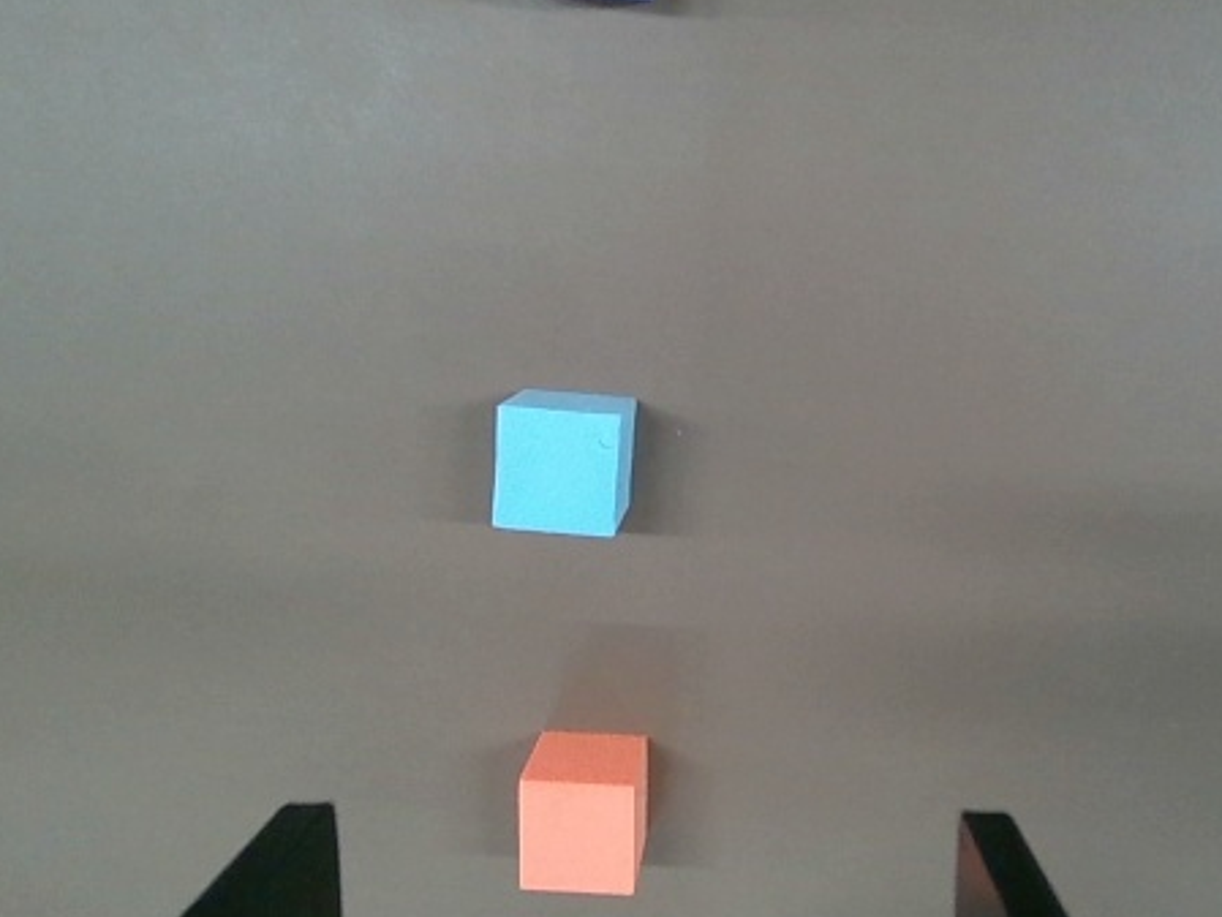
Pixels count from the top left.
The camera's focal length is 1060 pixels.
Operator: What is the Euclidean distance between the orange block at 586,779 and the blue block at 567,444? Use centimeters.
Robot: I'd say 18.1 cm.
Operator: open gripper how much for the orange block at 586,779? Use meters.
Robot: Looks like 0.065 m.
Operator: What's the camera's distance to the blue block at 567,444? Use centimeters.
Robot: It's roughly 49.3 cm from the lens.
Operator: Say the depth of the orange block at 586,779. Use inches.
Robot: 21.5 in, roughly.
